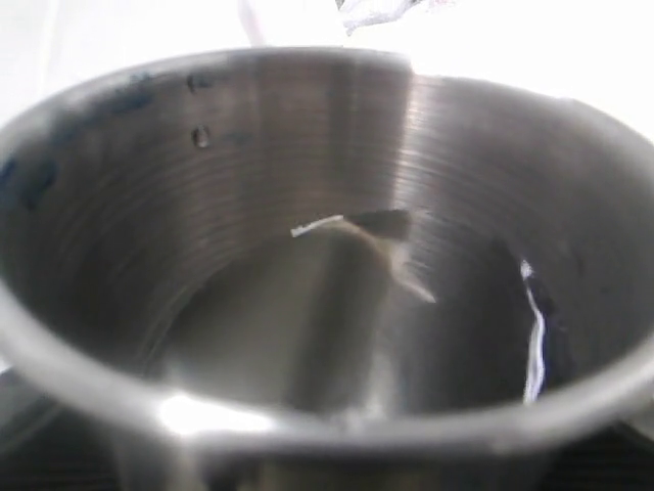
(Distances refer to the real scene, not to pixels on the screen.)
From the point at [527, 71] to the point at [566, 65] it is 38 mm.
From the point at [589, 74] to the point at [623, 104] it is 71 mm.
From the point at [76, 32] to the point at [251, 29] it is 239 mm.
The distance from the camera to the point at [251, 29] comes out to 590 mm.
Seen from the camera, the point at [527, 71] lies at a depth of 560 mm.
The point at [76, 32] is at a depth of 391 mm.
